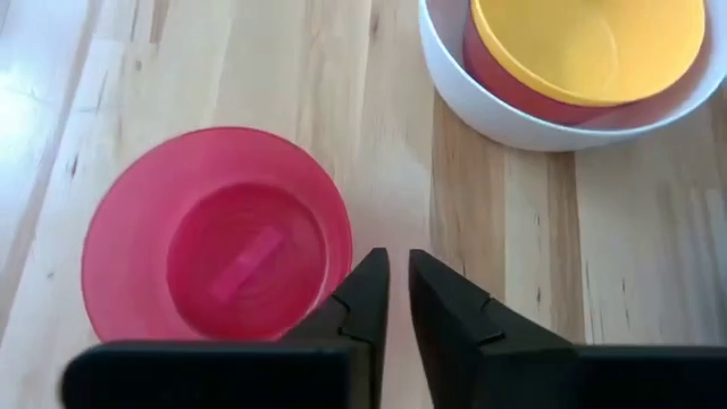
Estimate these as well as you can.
> Can you confirm the jaws are lined up with the white bowl at pixel (545, 130) to within 5 cm? True or false?
False
> Current distance from fingertips to the pink-red bowl at pixel (216, 238)? A rough figure will do. Answer in a sentence.
Right now, the pink-red bowl at pixel (216, 238) is 14 cm from the gripper tips.
> How far is it, along the gripper's heading, from the fingertips to the white bowl at pixel (545, 130)? A rough figure will do. Answer in a sentence.
Projected onto the approach axis, the distance from the fingertips to the white bowl at pixel (545, 130) comes to 9 cm.
